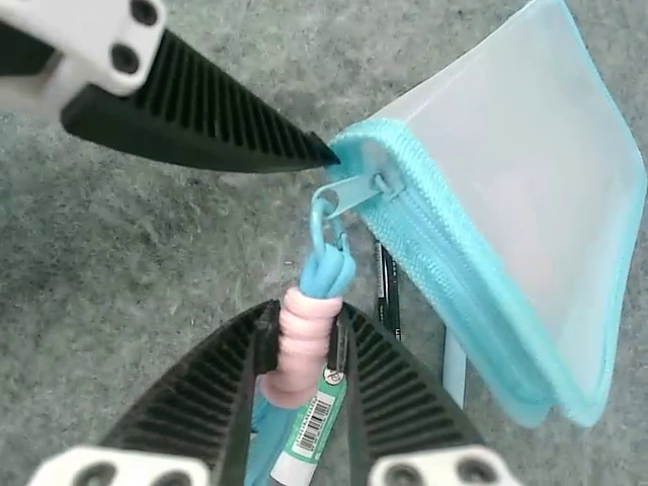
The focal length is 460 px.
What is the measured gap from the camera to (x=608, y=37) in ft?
1.01

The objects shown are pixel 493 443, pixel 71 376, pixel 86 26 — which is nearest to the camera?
pixel 86 26

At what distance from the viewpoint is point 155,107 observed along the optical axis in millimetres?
108

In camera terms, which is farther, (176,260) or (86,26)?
(176,260)

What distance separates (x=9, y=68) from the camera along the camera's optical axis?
87mm

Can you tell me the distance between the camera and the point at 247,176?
0.23 m

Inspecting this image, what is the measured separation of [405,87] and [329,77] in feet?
0.14

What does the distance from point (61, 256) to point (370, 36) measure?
196mm

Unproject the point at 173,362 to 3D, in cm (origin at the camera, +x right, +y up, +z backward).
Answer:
(-7.4, -5.5, -21.2)

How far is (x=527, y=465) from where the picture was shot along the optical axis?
0.801ft

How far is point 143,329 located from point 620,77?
330 millimetres

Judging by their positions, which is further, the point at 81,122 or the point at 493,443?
the point at 493,443

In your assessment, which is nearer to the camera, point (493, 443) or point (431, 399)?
point (431, 399)

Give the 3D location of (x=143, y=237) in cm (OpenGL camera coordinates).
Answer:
(-9.0, 0.3, -21.6)

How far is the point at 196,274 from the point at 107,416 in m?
0.07

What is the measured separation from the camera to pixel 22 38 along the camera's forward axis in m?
0.08

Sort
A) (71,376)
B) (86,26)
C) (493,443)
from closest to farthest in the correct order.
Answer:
(86,26), (71,376), (493,443)

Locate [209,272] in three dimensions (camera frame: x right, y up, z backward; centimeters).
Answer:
(-6.0, -1.4, -22.1)

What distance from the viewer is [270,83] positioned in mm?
240

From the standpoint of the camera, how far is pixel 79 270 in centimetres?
20.8

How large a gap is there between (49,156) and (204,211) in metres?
0.07

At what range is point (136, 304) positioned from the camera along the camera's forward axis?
212 mm

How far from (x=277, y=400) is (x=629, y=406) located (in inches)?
9.21
